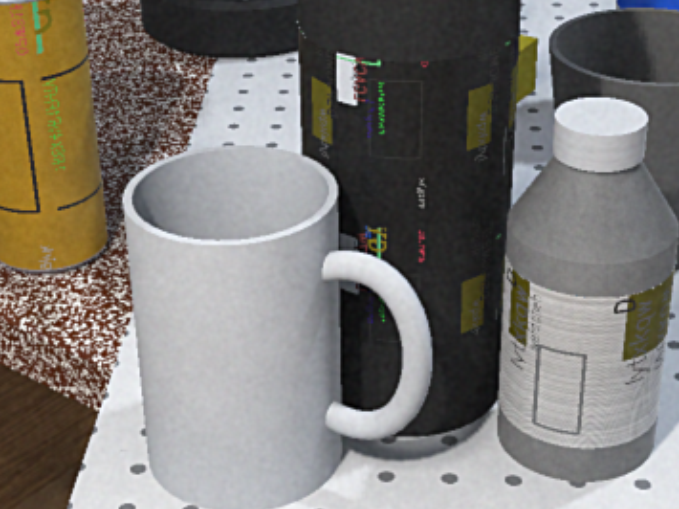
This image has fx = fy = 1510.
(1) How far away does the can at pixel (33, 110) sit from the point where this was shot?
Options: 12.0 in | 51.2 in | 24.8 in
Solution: 24.8 in
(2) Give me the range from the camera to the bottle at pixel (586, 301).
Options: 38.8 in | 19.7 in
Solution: 19.7 in
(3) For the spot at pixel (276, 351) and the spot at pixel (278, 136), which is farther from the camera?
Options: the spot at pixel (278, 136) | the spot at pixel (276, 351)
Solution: the spot at pixel (278, 136)
